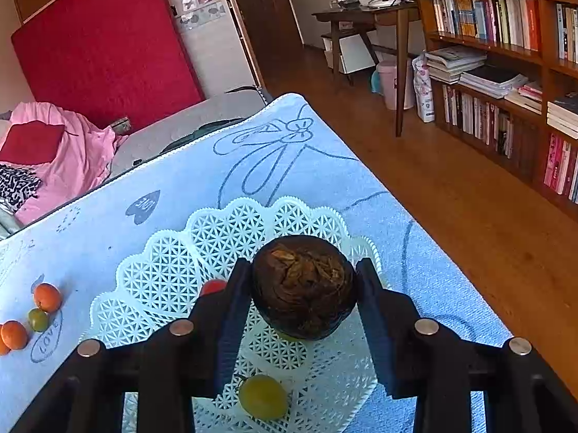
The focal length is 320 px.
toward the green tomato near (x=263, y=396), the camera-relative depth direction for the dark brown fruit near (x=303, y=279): farther
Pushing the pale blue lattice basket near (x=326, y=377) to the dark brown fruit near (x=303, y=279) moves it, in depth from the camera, closer
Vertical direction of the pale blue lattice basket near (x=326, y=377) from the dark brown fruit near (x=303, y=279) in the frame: down
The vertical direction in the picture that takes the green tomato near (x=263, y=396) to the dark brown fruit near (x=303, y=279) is up.
